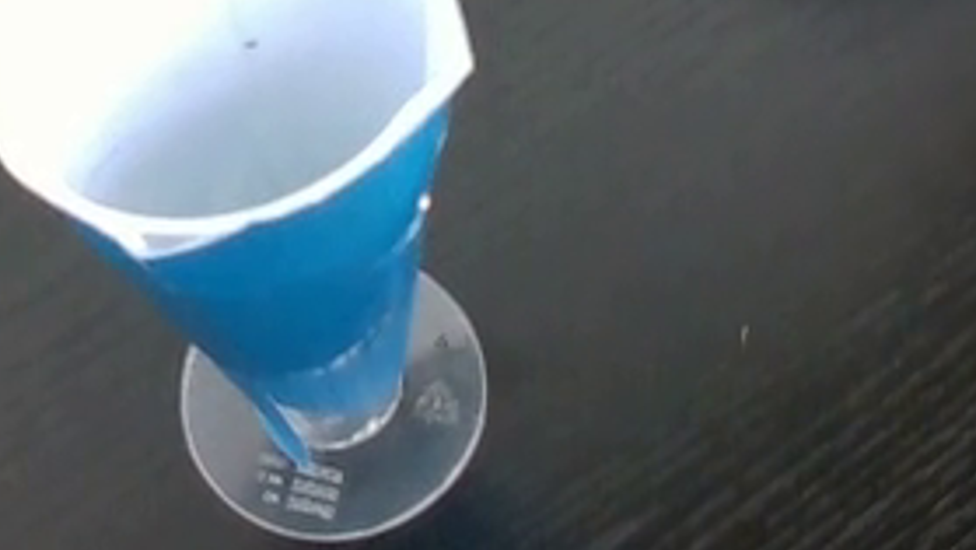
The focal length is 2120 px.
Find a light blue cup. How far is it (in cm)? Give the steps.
Location: (218, 50)
Edges: (129, 274), (469, 52)
Size in the image = √((469 - 129)² + (274 - 52)²) = 406 px
True size ≈ 4.8 cm
Distance = focal length × true size / size in the image = 2120 × 4.8 / 406 = 25.1 cm
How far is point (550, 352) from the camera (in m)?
0.365
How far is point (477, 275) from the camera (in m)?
0.374
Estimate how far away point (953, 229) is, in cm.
36.9
